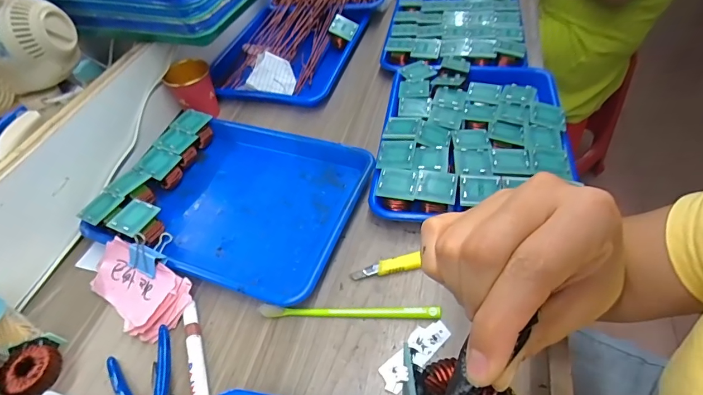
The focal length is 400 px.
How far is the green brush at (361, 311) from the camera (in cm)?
41.7
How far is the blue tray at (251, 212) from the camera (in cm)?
53.2
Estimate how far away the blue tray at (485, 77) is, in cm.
55.0
